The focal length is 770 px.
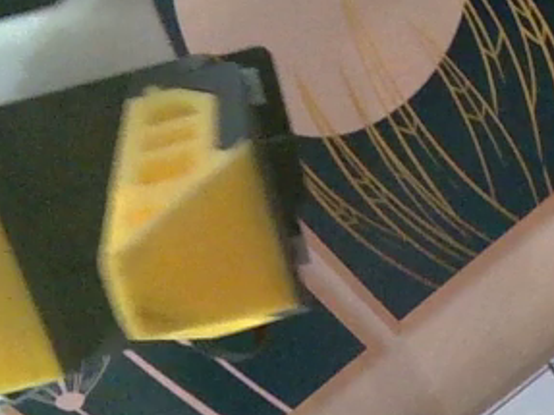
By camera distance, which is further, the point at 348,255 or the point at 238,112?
the point at 348,255

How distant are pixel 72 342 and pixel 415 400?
0.642 m

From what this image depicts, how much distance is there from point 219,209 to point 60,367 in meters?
0.070

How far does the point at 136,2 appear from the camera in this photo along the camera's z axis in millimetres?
207

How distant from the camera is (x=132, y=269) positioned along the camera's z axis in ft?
0.417

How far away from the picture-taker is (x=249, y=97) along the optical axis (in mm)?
167

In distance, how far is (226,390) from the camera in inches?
30.99

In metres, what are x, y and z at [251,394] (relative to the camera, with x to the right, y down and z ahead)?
(-0.026, 0.195, 0.787)

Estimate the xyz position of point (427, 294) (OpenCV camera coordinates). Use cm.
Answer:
(15.1, 8.7, 75.3)

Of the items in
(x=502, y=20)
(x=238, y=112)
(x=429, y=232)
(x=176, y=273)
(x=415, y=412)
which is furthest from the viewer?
(x=415, y=412)

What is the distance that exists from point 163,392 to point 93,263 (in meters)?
0.615

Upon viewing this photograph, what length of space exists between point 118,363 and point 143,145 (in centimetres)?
66.0

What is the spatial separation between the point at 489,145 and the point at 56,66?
567mm

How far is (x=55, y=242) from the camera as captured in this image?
20.3 centimetres

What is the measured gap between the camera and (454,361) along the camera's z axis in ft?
2.526

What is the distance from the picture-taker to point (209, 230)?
13.8cm

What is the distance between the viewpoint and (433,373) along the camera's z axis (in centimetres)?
77.4

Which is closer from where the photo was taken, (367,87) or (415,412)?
(367,87)

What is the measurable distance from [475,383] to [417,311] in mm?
106

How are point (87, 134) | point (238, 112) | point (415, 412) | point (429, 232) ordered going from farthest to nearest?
1. point (415, 412)
2. point (429, 232)
3. point (87, 134)
4. point (238, 112)

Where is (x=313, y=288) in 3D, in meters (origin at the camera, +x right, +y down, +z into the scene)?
(0.037, 0.080, 0.756)

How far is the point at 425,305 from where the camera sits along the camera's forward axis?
0.756 metres
